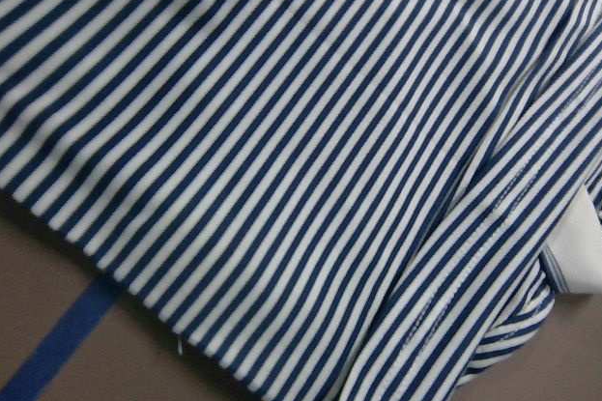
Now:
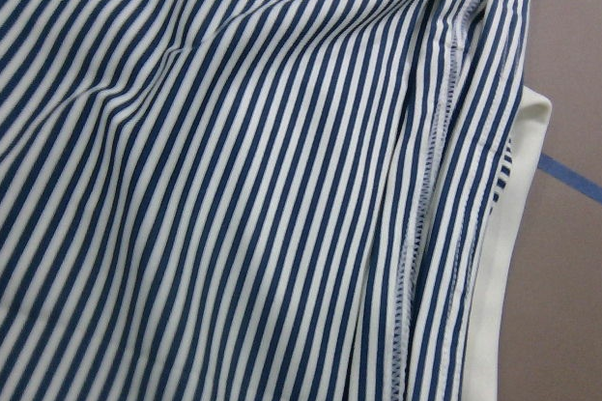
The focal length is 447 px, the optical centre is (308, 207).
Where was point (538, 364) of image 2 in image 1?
out of view
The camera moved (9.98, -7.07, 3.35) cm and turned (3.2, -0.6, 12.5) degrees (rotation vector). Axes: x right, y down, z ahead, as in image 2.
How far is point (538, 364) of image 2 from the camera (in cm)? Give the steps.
Match in image 1: out of view, so can't triangulate
Depth ≈ 20.4 cm
